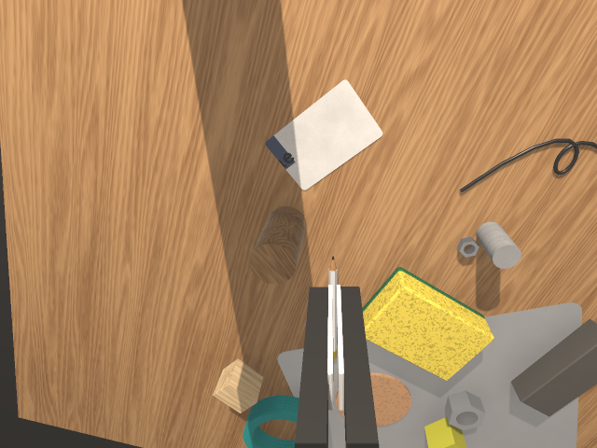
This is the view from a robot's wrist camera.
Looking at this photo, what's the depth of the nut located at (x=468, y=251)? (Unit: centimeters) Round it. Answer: 32 cm
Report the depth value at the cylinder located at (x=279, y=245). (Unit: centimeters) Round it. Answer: 27 cm
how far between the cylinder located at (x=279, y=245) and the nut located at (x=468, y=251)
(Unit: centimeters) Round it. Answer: 18 cm
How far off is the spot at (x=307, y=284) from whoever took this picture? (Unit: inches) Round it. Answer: 15 in
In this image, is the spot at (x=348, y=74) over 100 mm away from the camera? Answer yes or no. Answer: yes
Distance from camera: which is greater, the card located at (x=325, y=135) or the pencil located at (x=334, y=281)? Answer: the pencil
